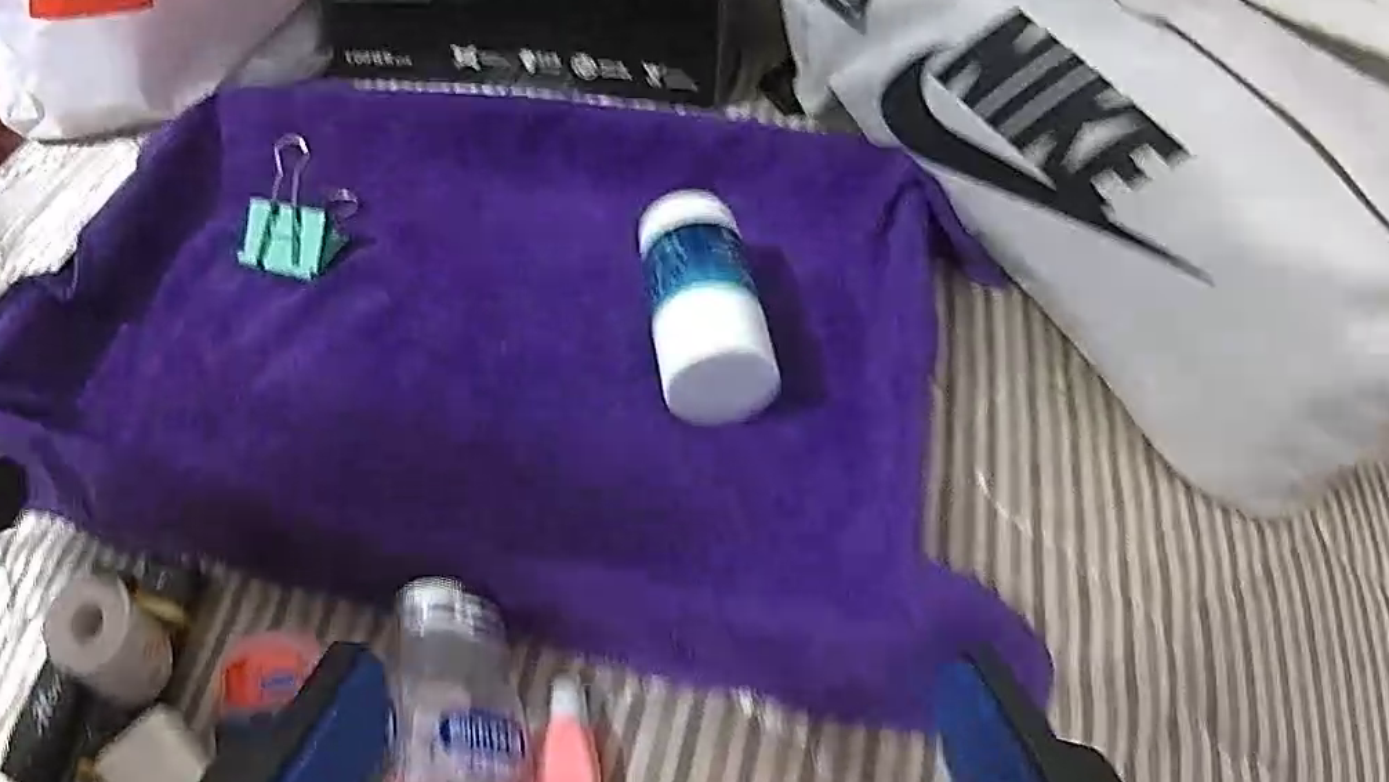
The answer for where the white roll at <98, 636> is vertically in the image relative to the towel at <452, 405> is down.
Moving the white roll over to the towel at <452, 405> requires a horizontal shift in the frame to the right.
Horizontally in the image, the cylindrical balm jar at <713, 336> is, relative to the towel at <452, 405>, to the right.
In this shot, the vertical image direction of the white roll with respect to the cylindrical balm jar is down.
